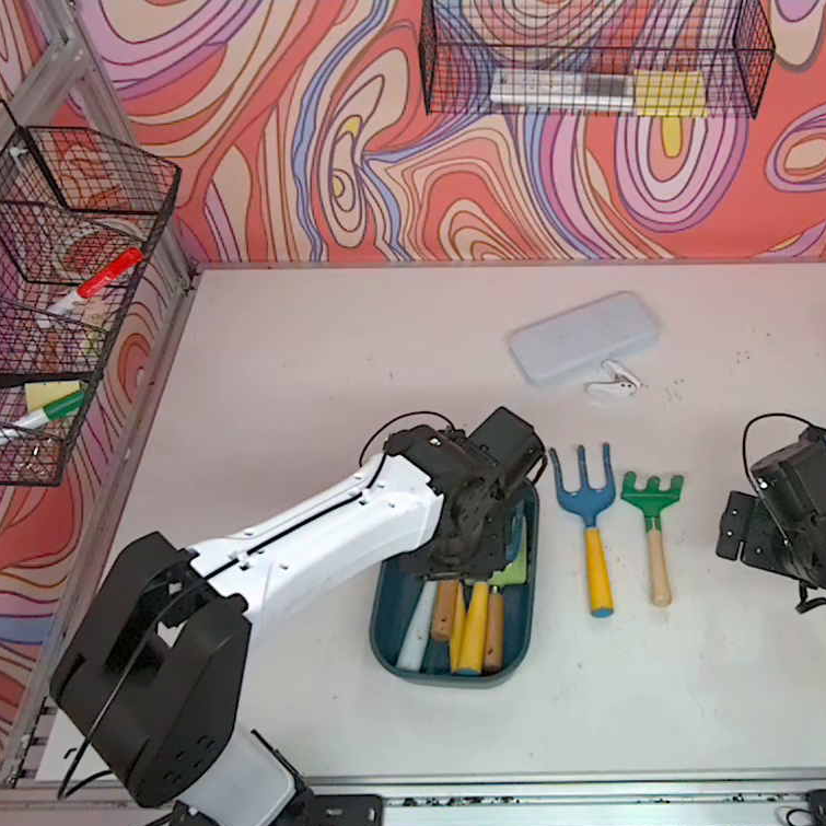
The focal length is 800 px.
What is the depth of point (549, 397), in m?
1.073
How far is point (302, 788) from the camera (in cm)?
65.2
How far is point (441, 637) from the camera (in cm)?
83.8
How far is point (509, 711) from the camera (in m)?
0.838
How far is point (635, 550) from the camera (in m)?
0.937
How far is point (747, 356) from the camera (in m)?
1.121
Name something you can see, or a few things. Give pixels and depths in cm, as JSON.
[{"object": "green rake wooden handle", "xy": [653, 500], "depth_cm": 97.4}, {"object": "blue rake yellow handle", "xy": [593, 503], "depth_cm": 97.2}, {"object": "white pencil case", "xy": [573, 340], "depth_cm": 112.1}]
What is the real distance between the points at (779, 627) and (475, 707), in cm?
34.2
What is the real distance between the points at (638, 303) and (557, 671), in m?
0.525
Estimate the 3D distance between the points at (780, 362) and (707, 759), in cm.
52.4
